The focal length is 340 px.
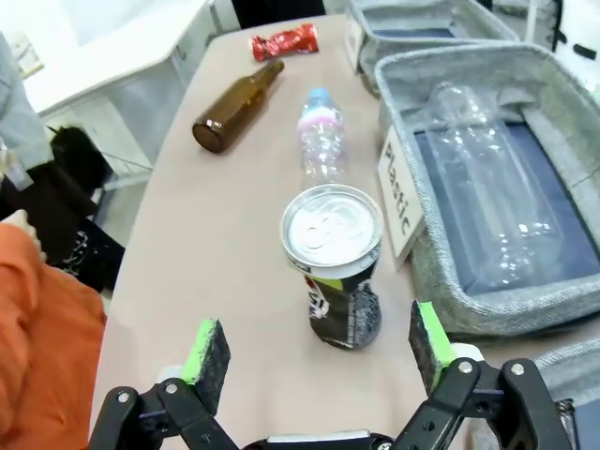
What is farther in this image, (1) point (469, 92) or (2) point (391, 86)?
(2) point (391, 86)

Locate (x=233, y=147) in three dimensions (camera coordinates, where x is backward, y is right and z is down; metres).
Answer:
(-0.432, -0.088, -0.109)

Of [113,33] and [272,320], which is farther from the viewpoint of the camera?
[113,33]

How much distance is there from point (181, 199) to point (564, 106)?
466 mm

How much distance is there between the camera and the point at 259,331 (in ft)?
0.920

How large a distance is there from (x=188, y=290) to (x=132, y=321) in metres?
0.070

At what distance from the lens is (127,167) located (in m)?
1.847

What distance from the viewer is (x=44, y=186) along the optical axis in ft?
2.286

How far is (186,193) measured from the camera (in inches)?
15.65

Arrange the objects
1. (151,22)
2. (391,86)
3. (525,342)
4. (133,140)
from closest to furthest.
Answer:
(525,342), (391,86), (151,22), (133,140)

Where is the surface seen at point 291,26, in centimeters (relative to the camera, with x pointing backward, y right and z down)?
(-65.3, -2.1, -44.7)

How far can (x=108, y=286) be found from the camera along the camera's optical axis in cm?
104.4

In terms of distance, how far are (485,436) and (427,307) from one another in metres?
0.150

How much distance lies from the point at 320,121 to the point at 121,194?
1825 mm

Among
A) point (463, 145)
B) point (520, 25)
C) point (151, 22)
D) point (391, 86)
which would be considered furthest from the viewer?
point (520, 25)

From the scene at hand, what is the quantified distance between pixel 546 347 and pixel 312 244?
0.728ft

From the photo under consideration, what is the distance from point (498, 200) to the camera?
0.237m

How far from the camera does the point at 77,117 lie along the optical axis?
1.531 metres

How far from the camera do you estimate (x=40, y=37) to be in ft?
3.664

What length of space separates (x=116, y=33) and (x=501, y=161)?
4.864ft

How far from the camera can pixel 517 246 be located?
209mm

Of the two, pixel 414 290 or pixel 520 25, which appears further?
pixel 520 25

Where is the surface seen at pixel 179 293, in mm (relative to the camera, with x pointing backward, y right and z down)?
(-317, -119, 62)
